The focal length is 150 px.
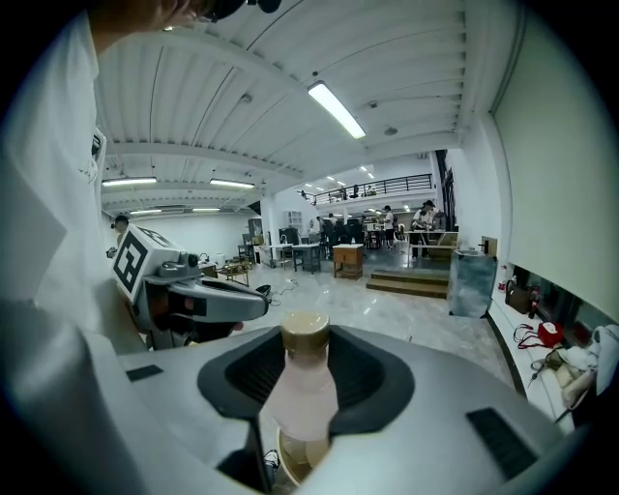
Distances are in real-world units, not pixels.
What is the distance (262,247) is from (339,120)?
431.6cm

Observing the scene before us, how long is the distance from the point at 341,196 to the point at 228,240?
15.695ft

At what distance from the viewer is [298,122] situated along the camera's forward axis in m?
1.811

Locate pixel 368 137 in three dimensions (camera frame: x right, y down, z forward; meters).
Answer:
(1.133, -2.193, 2.235)

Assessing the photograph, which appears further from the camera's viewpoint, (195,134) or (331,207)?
(331,207)

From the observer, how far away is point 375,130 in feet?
6.478

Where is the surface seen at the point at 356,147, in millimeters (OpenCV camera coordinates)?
(989, -2223, 2596)

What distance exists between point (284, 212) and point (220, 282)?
5.280 meters

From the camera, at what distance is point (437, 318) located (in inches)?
54.14

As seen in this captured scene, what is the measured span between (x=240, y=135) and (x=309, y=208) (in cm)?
388.0

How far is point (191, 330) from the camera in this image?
12.1 cm

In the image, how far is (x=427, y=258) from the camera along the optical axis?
3097mm

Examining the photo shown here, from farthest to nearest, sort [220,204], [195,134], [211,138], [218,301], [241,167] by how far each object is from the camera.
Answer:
[220,204] → [241,167] → [211,138] → [195,134] → [218,301]

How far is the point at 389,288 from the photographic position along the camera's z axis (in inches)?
92.30

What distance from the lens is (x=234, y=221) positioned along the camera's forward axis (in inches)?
220.11

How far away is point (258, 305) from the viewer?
0.462ft

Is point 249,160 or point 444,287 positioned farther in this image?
point 249,160
